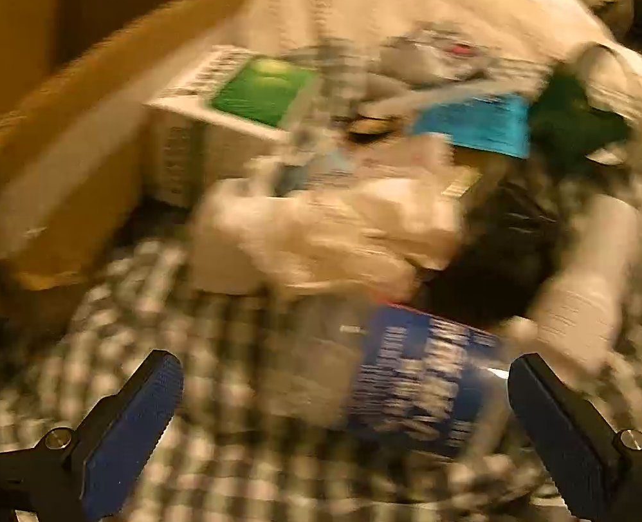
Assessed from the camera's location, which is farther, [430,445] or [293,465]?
[293,465]

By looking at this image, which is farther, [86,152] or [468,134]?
[468,134]

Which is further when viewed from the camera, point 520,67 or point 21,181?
point 520,67

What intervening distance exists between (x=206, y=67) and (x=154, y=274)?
0.414 ft

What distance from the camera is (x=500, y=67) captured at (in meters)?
0.299

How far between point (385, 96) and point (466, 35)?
0.128 meters

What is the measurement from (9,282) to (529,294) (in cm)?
24.5

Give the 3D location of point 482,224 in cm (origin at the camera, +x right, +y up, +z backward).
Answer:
(7.8, 1.7, -18.0)

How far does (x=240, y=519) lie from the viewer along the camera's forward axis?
141mm

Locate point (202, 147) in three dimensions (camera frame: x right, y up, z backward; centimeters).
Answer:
(-6.4, 6.1, -20.2)

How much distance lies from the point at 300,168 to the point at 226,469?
16.1cm

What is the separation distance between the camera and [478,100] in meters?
0.241

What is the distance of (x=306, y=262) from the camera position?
0.160 metres

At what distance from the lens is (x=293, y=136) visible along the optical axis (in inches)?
7.91

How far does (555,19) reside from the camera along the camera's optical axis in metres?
0.443

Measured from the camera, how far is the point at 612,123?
0.178 metres

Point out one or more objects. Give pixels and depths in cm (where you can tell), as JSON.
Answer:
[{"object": "blue label", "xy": [417, 374], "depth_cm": 13.1}, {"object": "open cardboard box", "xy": [13, 111]}]

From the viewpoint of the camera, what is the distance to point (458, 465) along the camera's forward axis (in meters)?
0.151
